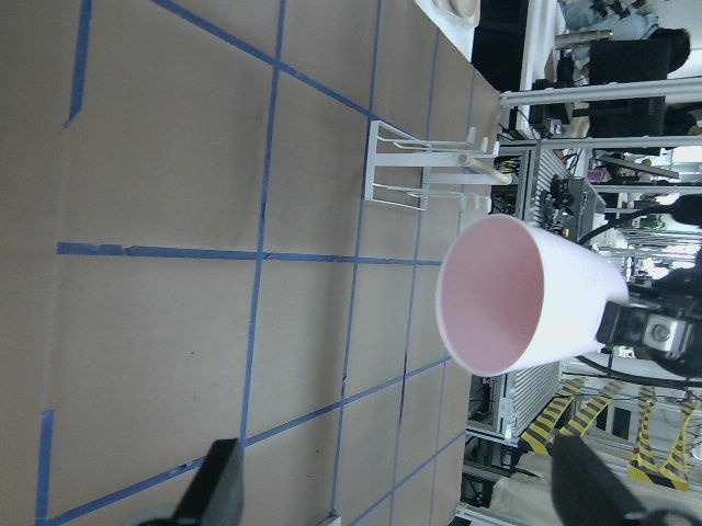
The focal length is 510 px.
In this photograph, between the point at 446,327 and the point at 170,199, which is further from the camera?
the point at 170,199

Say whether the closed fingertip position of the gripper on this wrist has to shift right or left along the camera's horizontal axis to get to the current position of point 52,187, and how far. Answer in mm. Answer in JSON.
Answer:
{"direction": "left", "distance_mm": 283}

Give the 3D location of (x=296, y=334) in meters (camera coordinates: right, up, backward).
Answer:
(-0.089, -0.108, -0.791)

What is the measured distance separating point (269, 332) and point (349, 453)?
1.161ft

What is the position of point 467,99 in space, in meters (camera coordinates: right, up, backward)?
(0.291, 0.425, -1.300)

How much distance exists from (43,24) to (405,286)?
2.611 feet

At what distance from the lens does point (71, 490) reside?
19.86 inches

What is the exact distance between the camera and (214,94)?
0.610m

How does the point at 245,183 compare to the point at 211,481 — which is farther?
the point at 245,183

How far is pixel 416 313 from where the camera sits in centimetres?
113.9

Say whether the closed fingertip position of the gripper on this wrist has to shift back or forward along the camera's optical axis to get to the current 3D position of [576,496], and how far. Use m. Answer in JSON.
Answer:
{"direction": "back", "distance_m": 0.031}

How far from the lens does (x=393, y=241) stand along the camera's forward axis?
1026 mm

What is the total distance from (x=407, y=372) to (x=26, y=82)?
894 mm

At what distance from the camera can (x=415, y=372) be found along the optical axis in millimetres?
1158

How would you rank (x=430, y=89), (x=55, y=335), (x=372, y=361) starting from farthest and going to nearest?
(x=430, y=89), (x=372, y=361), (x=55, y=335)

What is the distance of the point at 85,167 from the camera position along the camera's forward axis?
48.1 centimetres

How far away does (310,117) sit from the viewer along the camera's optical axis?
77.0 centimetres

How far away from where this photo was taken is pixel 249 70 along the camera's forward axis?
662mm

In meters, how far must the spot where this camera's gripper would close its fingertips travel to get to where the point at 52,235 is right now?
0.424

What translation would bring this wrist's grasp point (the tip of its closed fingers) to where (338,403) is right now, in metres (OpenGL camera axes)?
(-0.041, -0.191, -0.751)

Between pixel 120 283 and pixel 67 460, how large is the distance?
0.180 m

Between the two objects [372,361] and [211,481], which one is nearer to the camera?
[211,481]

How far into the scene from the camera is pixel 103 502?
0.540 metres

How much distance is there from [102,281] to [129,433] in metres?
0.172

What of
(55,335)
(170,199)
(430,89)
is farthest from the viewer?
(430,89)

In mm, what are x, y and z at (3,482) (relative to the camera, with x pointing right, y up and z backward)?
(-308, -192, -444)

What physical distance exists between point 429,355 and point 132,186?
2.793 ft
